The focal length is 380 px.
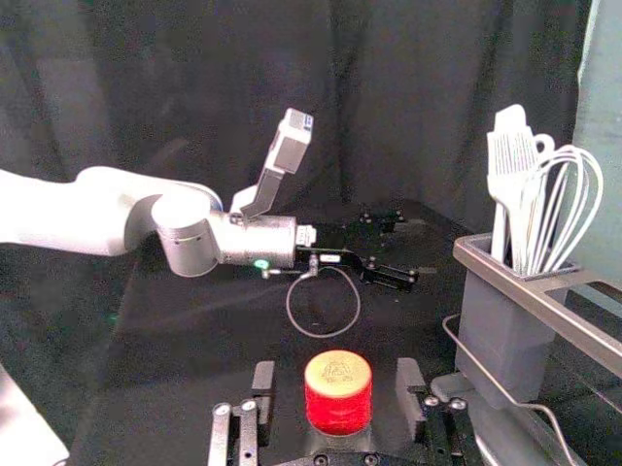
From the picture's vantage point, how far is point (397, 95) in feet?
2.628

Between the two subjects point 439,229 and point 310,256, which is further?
point 439,229

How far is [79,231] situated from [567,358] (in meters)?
0.532

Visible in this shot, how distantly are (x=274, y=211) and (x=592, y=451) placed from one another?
67.1cm

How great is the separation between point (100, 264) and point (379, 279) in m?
0.659

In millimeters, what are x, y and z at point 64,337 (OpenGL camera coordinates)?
(-556, -234, -858)

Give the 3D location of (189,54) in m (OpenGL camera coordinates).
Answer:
(-0.224, 0.332, -0.703)

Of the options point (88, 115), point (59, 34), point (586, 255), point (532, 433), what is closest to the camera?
point (532, 433)

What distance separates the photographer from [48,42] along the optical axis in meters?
0.664

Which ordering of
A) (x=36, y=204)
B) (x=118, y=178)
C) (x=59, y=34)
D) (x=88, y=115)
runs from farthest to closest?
(x=88, y=115) → (x=59, y=34) → (x=118, y=178) → (x=36, y=204)

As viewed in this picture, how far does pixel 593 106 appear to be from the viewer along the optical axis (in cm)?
75.2

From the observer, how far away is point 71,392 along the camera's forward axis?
926mm

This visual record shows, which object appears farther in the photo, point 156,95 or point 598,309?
point 156,95

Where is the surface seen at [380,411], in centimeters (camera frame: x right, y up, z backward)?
(6.5, -16.4, -35.2)

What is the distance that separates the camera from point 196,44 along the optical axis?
27.45 inches

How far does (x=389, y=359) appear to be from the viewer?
41.1 cm

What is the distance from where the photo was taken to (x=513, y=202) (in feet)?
0.873

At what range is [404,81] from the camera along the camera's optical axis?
31.10 inches

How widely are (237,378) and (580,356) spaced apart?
0.371 metres

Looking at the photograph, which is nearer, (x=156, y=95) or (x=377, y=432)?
(x=377, y=432)

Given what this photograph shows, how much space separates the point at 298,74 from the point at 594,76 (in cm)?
57.6

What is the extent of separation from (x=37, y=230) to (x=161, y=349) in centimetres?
18.6

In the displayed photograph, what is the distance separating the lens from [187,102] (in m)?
0.740
